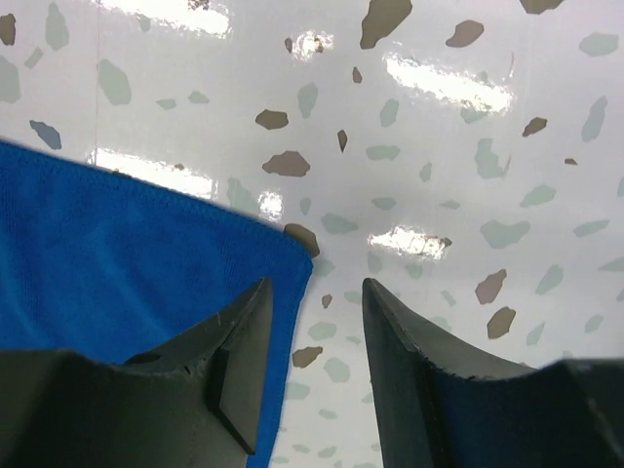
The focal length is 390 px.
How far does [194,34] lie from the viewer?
0.505ft

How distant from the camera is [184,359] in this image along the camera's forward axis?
0.07 m

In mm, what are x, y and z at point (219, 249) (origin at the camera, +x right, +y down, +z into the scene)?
(-50, 5, 191)

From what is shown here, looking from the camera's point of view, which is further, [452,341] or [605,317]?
[605,317]

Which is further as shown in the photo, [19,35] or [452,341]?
[19,35]

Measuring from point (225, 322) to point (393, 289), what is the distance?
4.57 inches

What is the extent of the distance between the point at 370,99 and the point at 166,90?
87 mm

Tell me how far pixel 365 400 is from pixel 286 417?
51 mm

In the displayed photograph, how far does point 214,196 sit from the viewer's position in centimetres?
18.1

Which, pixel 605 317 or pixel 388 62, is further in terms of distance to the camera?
pixel 605 317

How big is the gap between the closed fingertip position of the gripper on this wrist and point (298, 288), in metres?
0.05

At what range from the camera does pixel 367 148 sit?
0.17 m

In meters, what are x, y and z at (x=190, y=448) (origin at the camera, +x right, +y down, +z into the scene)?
(-0.022, 0.035, 0.064)

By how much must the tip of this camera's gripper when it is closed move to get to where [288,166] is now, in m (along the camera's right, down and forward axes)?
(-0.013, -0.051, 0.024)

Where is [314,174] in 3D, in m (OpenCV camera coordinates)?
(-0.002, -0.030, 0.174)

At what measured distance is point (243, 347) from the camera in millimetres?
92

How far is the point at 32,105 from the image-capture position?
16.9 cm

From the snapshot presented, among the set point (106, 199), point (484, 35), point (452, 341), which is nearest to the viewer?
point (452, 341)

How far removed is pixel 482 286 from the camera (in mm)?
191

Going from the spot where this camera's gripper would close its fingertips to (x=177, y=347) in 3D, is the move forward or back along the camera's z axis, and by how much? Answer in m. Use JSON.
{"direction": "back", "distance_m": 0.070}

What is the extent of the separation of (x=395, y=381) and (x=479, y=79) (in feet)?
0.42

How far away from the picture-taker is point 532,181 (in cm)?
16.9

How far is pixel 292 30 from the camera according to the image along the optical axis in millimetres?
151

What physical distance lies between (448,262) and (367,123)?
0.257 ft

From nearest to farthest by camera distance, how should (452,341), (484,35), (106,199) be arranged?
(452,341) < (484,35) < (106,199)

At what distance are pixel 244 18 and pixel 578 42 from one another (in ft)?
0.43

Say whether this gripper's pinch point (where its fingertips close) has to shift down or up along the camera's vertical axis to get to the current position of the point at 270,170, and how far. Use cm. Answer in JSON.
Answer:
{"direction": "up", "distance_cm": 5.0}
